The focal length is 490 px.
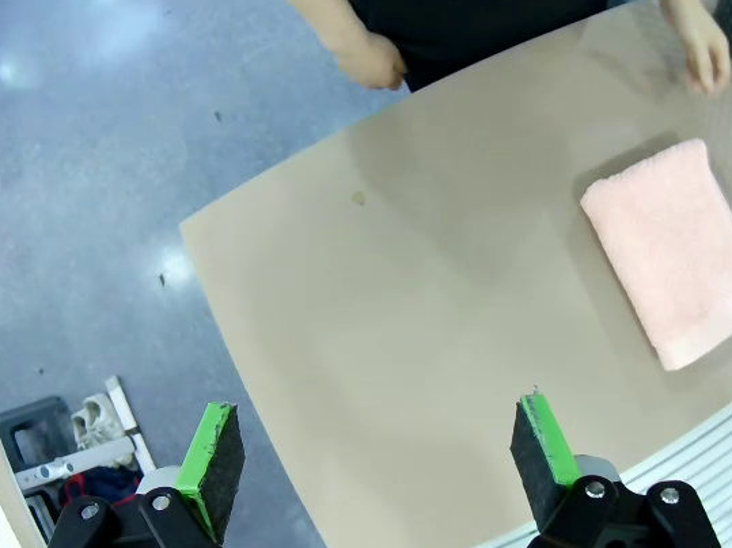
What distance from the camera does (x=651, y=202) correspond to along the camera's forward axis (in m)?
0.535

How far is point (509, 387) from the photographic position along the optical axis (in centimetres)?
60.9

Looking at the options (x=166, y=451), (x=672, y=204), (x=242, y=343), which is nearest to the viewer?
(x=672, y=204)

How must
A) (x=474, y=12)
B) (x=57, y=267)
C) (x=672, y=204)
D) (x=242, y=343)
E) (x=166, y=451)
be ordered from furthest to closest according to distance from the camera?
(x=57, y=267) → (x=166, y=451) → (x=242, y=343) → (x=474, y=12) → (x=672, y=204)

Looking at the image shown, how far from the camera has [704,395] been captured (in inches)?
22.00

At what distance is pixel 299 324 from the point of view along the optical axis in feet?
2.175

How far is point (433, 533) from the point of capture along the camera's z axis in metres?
0.607

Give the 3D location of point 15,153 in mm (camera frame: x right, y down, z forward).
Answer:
(-1673, -570, 1884)

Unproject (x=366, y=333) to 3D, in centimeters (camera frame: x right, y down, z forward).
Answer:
(0.0, 7.8, 64.7)

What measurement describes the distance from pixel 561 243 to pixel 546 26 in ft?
1.088

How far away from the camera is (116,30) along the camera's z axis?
72.62 inches

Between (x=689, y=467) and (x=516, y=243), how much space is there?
523mm

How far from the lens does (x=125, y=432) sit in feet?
5.353

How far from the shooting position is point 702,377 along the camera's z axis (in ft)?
1.843

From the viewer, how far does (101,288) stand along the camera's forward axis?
68.03 inches

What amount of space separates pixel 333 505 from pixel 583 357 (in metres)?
0.394

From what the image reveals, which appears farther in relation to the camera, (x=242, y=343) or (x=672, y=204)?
(x=242, y=343)

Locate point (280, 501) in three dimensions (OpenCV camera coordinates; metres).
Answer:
(-0.297, 0.779, 1.554)

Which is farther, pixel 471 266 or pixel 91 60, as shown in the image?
pixel 91 60

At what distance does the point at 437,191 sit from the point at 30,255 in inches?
76.66

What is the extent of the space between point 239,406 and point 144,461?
0.460 meters

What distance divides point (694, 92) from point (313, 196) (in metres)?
0.600
